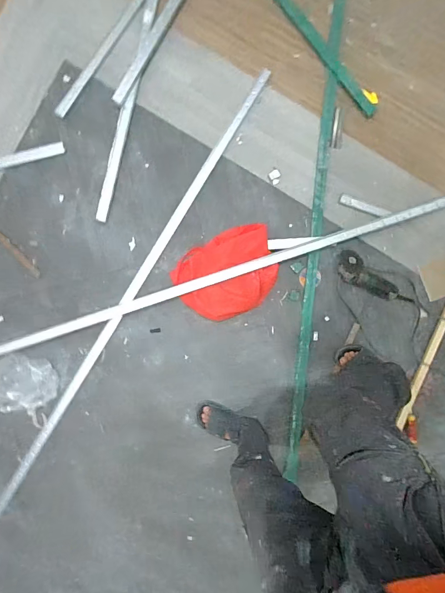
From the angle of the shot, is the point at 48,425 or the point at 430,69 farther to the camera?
the point at 430,69

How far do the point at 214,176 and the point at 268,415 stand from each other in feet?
3.260

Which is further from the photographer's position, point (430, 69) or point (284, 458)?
point (430, 69)

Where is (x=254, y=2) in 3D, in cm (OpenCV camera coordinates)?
(11.5, -110.3, 143.2)

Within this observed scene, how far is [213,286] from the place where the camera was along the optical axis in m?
1.362

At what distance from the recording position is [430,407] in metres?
1.418

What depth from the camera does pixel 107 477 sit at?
1.436 metres

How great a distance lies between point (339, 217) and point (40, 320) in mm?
1289

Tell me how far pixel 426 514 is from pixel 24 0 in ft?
6.608

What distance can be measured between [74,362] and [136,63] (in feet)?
3.983

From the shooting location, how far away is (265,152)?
1.420 metres

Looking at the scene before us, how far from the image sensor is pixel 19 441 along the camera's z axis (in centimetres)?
136.3

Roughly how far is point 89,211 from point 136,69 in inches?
22.78

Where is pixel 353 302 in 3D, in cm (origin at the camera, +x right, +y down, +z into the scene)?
(52.2, 3.0, 142.2)

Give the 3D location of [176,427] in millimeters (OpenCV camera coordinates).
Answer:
(-197, 565, 1417)

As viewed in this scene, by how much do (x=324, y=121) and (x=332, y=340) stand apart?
865 millimetres

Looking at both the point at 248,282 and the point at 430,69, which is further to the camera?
the point at 430,69

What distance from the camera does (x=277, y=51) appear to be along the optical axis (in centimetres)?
146.4

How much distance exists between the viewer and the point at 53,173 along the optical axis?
55.21 inches

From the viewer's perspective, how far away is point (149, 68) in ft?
4.699

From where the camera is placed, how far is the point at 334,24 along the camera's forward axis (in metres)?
1.478
